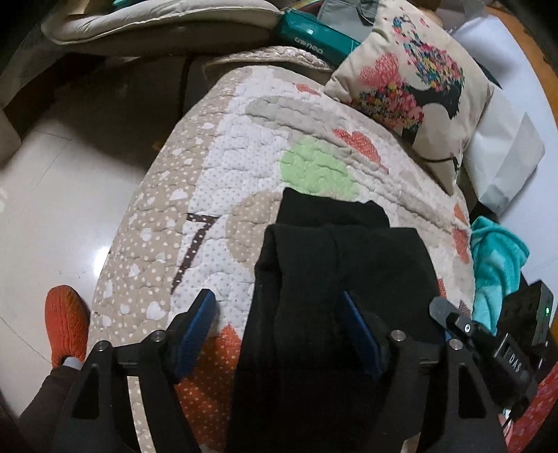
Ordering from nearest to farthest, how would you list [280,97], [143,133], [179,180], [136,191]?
1. [179,180]
2. [136,191]
3. [280,97]
4. [143,133]

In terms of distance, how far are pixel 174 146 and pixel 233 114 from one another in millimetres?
72

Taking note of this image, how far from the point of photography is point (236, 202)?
0.161 meters

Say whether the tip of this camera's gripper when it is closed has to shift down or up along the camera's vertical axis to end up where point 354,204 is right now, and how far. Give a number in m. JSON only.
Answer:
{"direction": "up", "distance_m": 0.063}

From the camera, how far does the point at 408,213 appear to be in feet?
0.882

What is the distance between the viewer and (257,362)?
0.108m

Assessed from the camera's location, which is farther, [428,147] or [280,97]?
[428,147]

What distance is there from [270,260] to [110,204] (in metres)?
0.502

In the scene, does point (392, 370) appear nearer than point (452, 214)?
Yes

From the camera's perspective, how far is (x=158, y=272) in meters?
0.129

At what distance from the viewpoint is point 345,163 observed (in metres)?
0.235

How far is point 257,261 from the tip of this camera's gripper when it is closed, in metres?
0.025

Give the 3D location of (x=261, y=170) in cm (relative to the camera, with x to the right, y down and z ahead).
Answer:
(-1.5, -5.6, 18.0)

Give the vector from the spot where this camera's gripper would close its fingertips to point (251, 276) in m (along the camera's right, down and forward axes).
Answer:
(-0.018, -0.007, 0.011)

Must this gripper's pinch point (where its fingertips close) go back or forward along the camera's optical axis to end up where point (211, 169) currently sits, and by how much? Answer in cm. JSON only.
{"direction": "forward", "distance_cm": 3.8}

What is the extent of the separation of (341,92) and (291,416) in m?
0.423

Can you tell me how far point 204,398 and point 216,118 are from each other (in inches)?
9.79

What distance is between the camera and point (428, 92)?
0.814ft

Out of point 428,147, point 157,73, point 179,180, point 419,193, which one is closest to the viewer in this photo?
point 179,180

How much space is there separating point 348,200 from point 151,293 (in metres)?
0.195

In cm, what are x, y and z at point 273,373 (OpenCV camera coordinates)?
(-0.3, 7.9, 10.3)

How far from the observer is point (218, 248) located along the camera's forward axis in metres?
0.143

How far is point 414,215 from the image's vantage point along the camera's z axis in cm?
27.3

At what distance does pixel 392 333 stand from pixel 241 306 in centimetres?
9.4

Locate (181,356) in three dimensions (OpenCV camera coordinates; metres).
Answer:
(-0.036, 0.045, 0.064)

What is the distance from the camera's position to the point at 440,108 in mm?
260

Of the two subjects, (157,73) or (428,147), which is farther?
(157,73)
